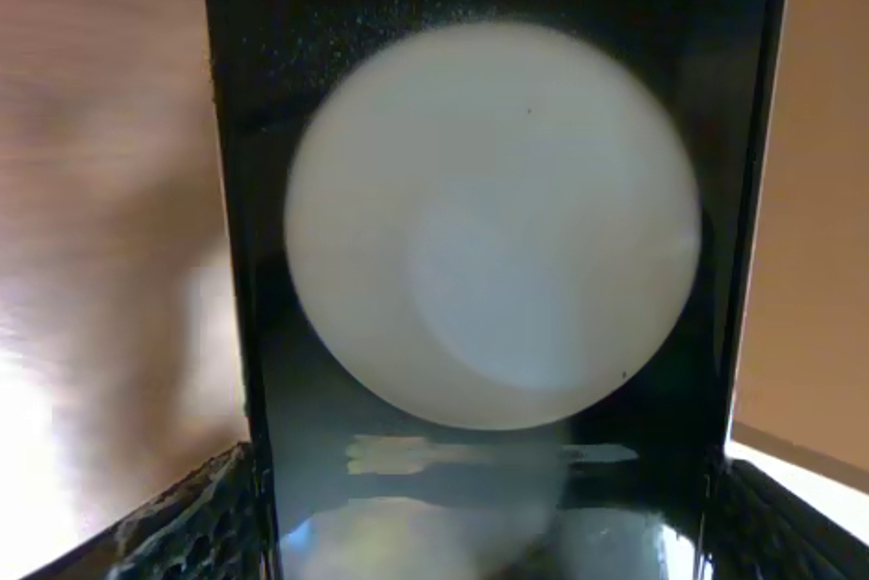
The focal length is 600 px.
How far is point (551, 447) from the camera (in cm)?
9.2
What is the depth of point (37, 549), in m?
0.261
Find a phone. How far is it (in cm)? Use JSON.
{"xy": [495, 236], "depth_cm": 7.9}
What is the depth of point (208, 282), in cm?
31.6
